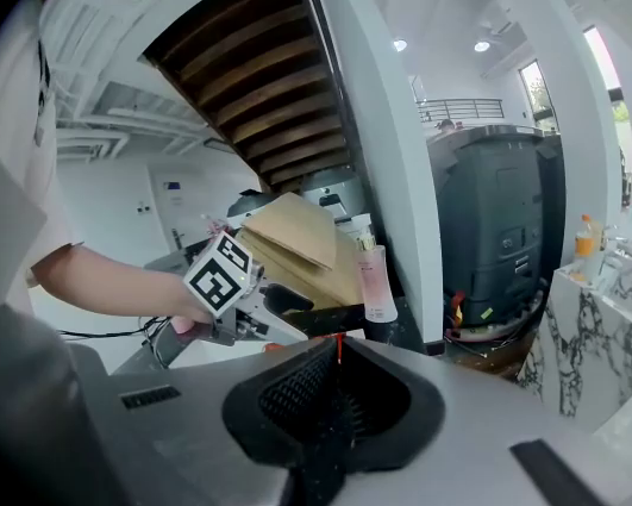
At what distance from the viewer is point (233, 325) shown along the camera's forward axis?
22.9cm

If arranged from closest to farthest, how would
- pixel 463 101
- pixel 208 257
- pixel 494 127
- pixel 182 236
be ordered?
pixel 208 257 < pixel 494 127 < pixel 182 236 < pixel 463 101

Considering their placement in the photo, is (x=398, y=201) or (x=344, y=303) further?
(x=398, y=201)

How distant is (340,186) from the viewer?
1.351m

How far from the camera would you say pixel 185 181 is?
8.135 ft

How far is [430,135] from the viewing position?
2.229 feet

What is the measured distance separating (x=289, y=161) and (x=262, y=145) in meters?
0.381

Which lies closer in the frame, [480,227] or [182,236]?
[480,227]

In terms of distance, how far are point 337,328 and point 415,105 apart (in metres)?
0.753

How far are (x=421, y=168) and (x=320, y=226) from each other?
0.419 metres

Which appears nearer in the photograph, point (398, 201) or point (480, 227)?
point (480, 227)

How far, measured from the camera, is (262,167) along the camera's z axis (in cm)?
220.7

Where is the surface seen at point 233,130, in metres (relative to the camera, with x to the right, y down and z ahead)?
(-0.933, -1.313, 1.675)

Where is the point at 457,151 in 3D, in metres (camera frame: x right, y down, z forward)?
(0.550, -0.404, 0.518)

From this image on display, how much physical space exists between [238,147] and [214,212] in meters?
1.567

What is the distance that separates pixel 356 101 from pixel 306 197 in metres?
0.971

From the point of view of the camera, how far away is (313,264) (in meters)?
0.535

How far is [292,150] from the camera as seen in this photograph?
204.8 cm

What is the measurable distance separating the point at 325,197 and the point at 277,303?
1.209 m

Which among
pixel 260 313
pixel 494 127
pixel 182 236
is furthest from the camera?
pixel 182 236

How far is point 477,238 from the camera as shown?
1.904 ft

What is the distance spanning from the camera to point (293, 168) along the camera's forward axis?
231.4 centimetres

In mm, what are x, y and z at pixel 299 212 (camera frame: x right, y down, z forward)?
(-65, -153, 677)
